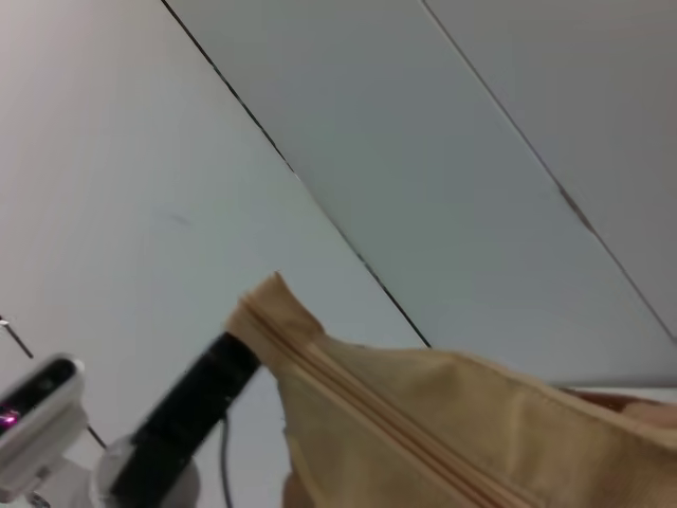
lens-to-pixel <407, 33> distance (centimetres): 54
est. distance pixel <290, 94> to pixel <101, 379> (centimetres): 41
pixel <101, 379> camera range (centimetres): 78
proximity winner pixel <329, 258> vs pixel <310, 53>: pixel <310, 53>
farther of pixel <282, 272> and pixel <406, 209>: pixel <282, 272>
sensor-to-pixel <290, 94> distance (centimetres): 75
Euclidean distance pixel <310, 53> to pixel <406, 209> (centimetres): 19
